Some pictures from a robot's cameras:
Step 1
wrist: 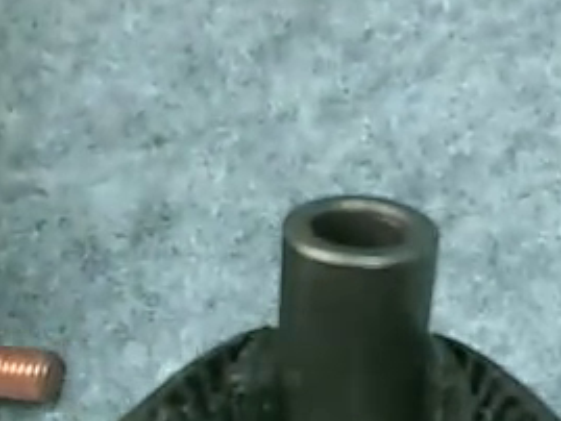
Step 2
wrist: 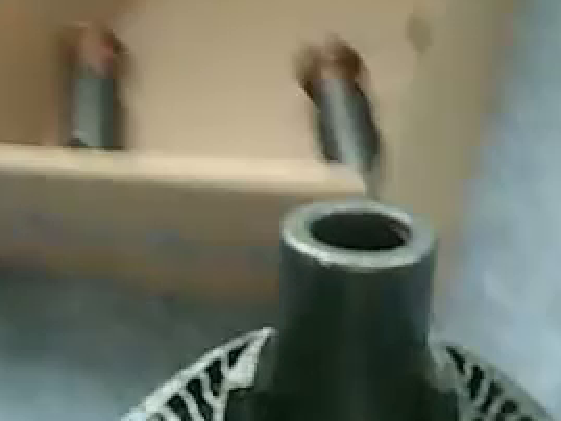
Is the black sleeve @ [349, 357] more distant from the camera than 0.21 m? No
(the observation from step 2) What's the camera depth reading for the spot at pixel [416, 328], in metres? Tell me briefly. The spot at pixel [416, 328] sits about 0.105 m away.
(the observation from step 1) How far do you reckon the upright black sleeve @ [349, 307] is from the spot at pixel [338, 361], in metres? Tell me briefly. 0.007 m or so.
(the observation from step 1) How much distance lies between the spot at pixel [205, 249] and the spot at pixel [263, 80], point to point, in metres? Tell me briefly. Straight line: 0.033 m.
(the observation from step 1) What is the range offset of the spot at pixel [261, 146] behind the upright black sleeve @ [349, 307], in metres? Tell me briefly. It's 0.070 m farther away.
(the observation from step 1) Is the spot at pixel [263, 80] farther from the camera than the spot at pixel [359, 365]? Yes
